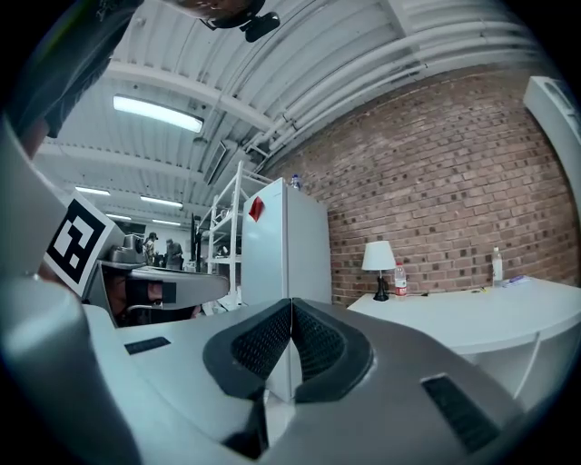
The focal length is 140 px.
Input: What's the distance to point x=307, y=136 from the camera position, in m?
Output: 1.56 m
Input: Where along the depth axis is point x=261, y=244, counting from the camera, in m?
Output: 0.87 m
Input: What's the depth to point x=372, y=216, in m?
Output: 0.94 m
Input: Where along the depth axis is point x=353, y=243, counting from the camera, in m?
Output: 1.03 m
